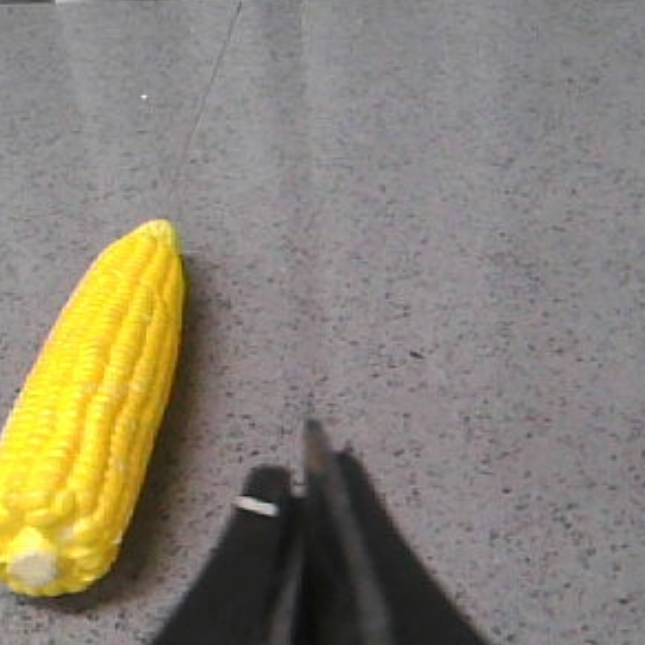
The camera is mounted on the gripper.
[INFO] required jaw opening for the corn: 46 millimeters.
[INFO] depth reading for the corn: 345 millimeters.
